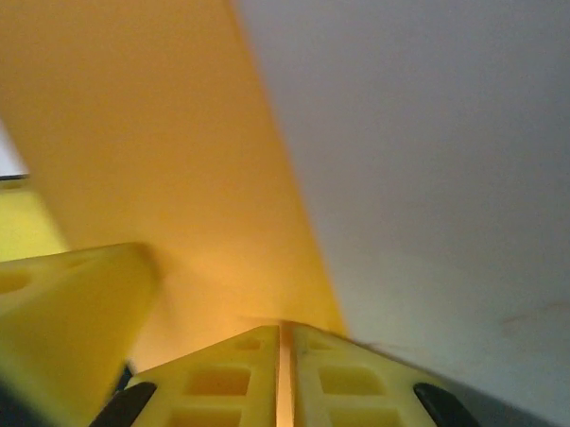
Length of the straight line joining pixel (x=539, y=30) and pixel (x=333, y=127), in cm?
2.8
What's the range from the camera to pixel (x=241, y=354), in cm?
7.5
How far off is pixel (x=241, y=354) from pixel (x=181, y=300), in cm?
4.2
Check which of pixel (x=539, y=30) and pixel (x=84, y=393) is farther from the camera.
pixel (x=84, y=393)
